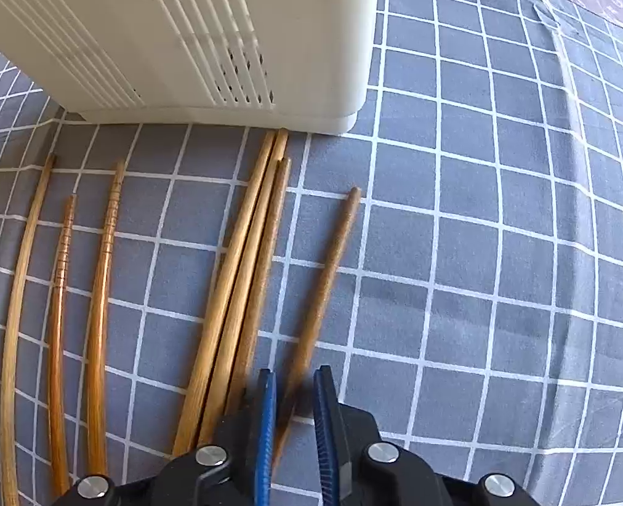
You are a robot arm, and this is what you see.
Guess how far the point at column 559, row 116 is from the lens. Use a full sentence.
The camera depth at the point at column 559, row 116 is 14.6 cm.
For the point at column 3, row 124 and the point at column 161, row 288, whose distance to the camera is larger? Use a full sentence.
Between the point at column 3, row 124 and the point at column 161, row 288, the one lying at greater depth is the point at column 3, row 124.
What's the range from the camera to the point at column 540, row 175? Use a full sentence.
From where the picture was taken, the point at column 540, row 175 is about 13.9 cm away.
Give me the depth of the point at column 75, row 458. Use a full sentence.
The distance from the camera to the point at column 75, row 458 is 12.1 cm.
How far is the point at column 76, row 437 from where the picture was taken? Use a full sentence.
As far as I can tell, the point at column 76, row 437 is 12.4 cm from the camera.
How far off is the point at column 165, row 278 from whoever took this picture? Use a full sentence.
Along the camera's viewing axis, the point at column 165, row 278 is 13.8 cm out.
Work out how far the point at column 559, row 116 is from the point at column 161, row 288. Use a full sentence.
The distance from the point at column 559, row 116 to the point at column 161, row 288 is 19.5 cm.
